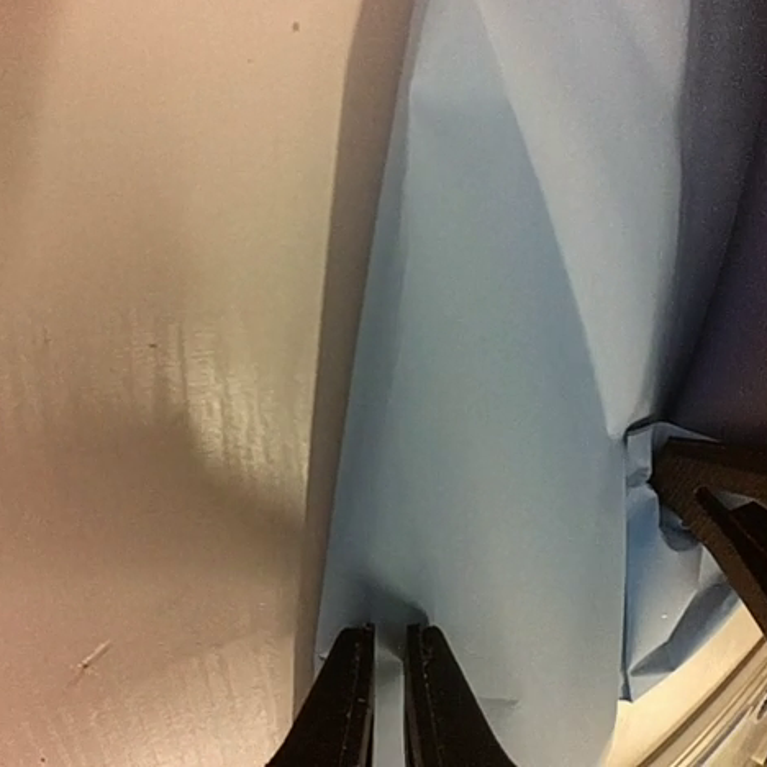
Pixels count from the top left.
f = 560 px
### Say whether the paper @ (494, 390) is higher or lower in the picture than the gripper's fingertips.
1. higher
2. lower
1

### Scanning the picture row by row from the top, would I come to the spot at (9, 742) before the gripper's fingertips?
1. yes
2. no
2

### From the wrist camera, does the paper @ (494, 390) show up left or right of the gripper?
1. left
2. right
2

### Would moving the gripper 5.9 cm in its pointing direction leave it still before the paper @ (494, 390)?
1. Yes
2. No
2

